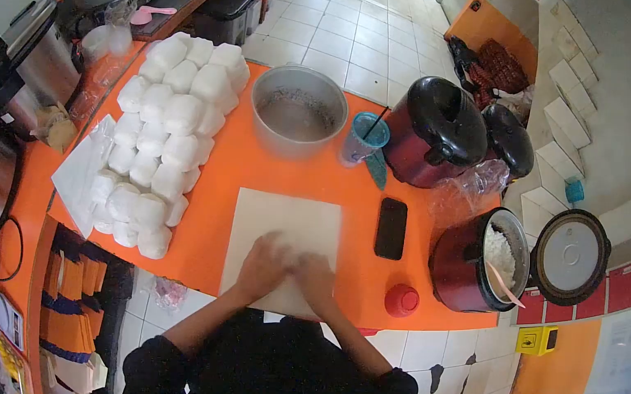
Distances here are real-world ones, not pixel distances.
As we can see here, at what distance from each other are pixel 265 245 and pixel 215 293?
6.39 inches

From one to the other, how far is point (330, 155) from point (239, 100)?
0.297 m

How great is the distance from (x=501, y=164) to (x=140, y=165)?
951 mm

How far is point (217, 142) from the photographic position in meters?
0.594

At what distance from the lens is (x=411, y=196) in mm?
696

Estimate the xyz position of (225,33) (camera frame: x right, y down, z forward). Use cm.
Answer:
(-55.0, -100.8, 124.9)

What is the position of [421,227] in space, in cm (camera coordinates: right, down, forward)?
(29.8, 8.8, 66.7)

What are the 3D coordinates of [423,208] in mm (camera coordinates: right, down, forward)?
(315, 36, 690)

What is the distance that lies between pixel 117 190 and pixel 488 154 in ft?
3.115

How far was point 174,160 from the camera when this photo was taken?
1.460 ft

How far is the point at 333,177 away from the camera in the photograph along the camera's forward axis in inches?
25.74

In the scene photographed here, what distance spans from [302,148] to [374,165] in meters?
0.206

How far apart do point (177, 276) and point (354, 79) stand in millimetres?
1997

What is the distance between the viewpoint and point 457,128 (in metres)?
0.521

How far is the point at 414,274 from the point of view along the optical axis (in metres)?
0.616

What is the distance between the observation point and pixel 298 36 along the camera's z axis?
1971mm

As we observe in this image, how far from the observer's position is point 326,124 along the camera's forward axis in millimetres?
676

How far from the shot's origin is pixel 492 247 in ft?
1.913
